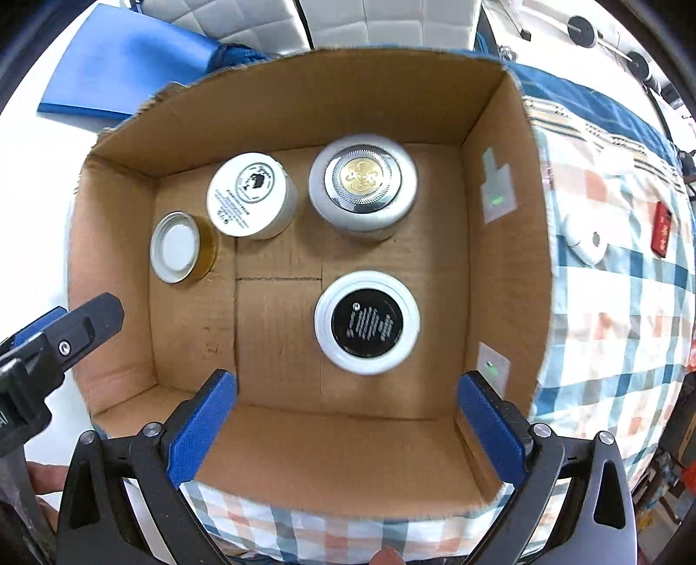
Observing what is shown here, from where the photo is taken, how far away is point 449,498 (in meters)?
0.114

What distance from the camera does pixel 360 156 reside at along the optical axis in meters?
0.148

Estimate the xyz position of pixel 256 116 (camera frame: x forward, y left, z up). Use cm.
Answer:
(15.7, 6.5, 13.1)

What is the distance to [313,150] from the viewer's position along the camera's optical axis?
0.684 ft

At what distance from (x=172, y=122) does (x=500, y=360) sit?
284 millimetres

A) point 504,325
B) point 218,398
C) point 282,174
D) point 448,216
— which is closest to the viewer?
point 218,398

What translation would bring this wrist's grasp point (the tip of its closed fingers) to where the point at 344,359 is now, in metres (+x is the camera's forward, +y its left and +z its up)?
(0.058, 0.001, -0.009)

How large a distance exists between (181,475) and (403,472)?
0.139 m

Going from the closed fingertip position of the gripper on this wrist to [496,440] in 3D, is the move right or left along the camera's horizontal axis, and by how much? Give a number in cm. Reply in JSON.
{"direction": "right", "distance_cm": 4.9}

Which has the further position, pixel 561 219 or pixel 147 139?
pixel 561 219

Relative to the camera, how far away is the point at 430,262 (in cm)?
20.3

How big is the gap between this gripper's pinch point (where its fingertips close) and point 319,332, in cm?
6.2

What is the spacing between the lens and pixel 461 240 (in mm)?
197

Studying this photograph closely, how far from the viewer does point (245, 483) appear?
12.9cm

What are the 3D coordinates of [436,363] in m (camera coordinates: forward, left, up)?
(0.207, -0.075, -0.056)

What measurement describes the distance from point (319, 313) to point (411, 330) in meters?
0.065

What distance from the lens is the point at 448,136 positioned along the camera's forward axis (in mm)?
178

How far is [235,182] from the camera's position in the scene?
7.09 inches

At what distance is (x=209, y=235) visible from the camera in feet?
0.703

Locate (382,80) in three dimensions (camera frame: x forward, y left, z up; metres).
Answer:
(0.122, -0.023, 0.130)

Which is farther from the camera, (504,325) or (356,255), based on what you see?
(356,255)

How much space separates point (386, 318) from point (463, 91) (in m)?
0.164

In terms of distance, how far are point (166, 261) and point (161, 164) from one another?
104mm

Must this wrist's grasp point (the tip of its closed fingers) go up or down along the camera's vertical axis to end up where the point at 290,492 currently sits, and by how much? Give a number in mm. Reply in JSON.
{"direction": "down", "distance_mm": 82}

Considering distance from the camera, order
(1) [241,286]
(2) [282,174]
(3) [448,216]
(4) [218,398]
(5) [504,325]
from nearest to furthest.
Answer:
(4) [218,398]
(5) [504,325]
(2) [282,174]
(3) [448,216]
(1) [241,286]

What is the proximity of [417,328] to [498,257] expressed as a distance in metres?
0.074

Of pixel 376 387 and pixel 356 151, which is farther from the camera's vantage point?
pixel 376 387
